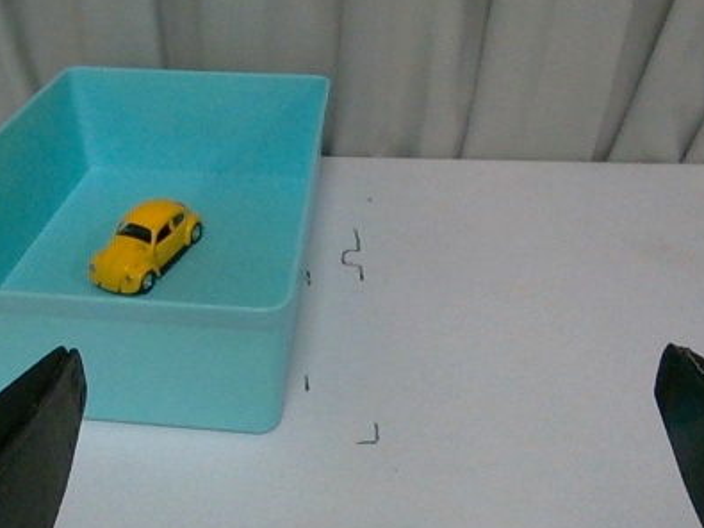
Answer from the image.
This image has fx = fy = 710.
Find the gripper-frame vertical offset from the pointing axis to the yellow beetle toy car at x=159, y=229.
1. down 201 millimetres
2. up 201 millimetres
1
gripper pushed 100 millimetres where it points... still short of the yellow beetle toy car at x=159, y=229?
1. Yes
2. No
1
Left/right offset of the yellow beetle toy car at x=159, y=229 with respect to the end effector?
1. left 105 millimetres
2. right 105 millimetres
1
